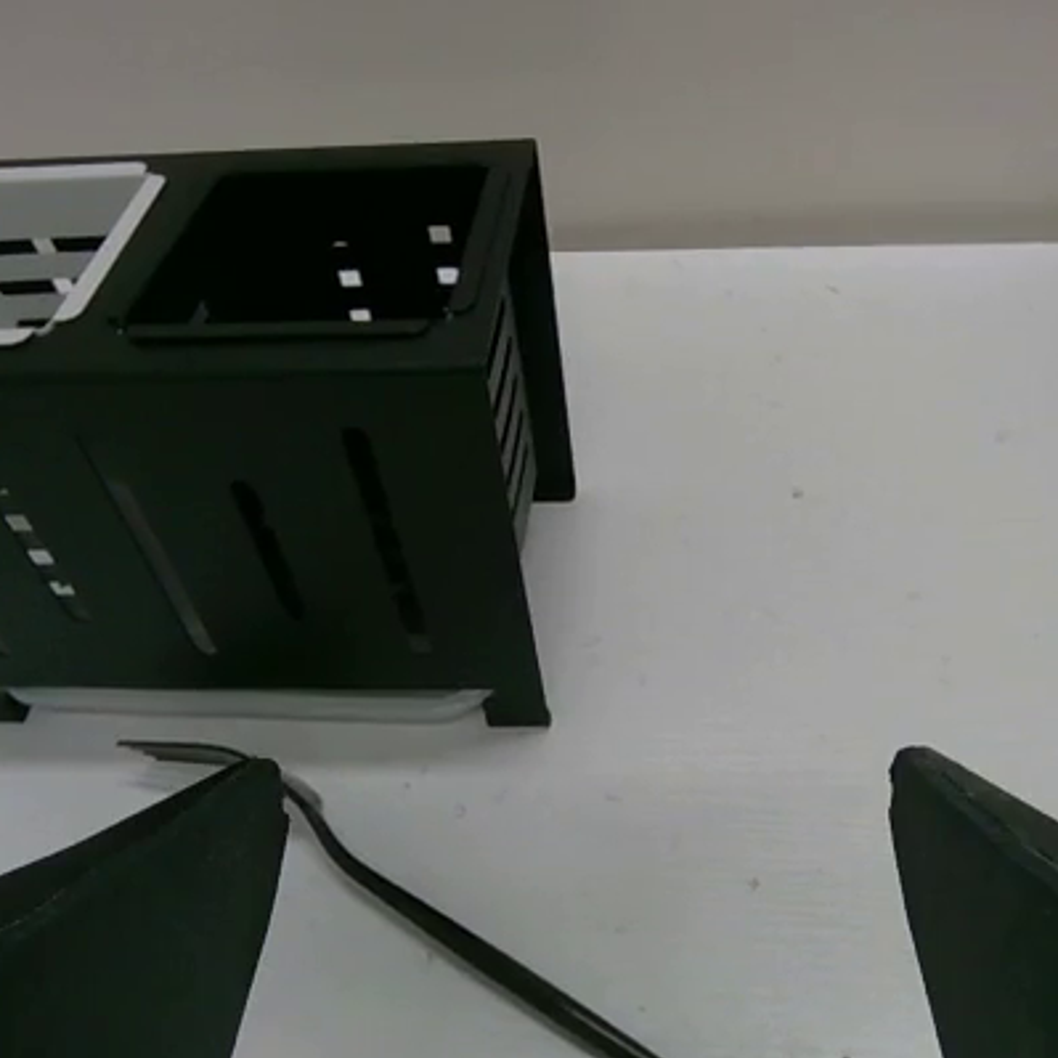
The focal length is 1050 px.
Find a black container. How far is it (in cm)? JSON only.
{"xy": [197, 420], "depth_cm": 24.2}
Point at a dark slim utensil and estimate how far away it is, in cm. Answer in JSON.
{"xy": [560, 1011], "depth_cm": 25.8}
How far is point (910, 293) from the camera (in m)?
0.459
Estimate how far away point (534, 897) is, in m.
0.281
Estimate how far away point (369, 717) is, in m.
0.324
